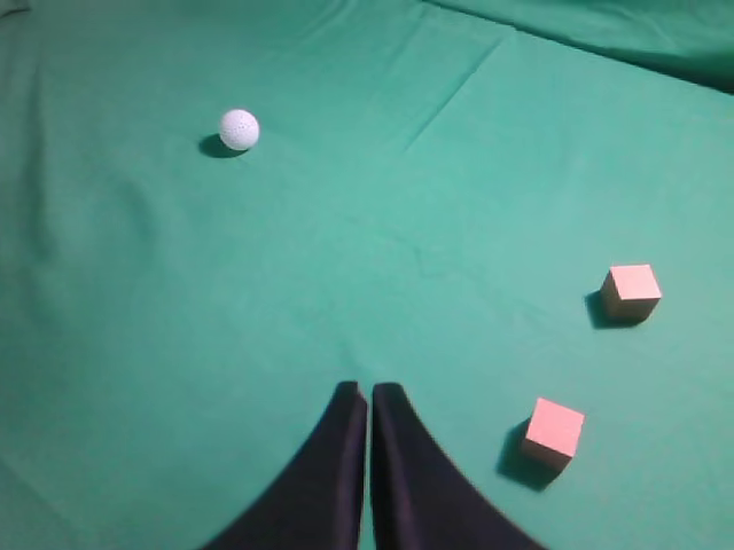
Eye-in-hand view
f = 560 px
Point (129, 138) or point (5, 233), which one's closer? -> point (5, 233)
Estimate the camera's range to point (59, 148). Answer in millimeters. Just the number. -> 626
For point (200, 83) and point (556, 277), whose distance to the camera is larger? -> point (200, 83)
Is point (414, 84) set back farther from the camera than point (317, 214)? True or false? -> True.
